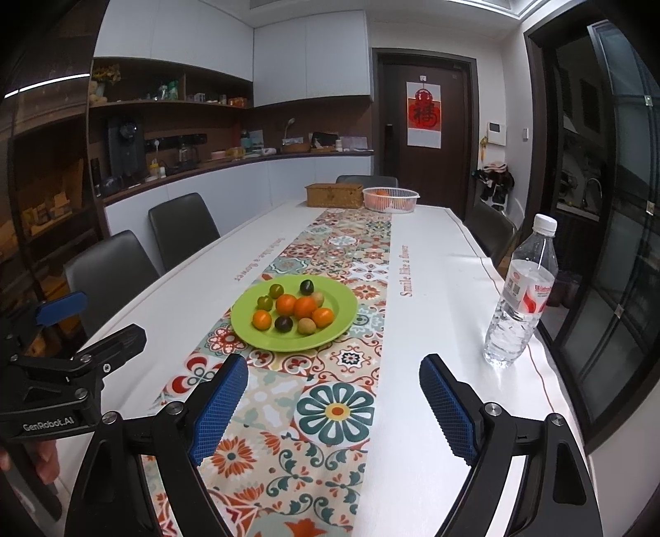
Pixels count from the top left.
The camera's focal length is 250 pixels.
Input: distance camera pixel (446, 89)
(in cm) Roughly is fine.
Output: About 170cm.
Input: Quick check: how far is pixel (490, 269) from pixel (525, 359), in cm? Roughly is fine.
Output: About 32cm.
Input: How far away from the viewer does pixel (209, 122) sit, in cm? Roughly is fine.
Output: About 165cm.
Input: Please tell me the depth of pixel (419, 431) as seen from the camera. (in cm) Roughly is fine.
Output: About 24cm.
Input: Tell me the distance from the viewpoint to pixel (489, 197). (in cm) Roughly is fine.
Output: About 177cm.
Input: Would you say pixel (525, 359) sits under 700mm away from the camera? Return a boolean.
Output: True
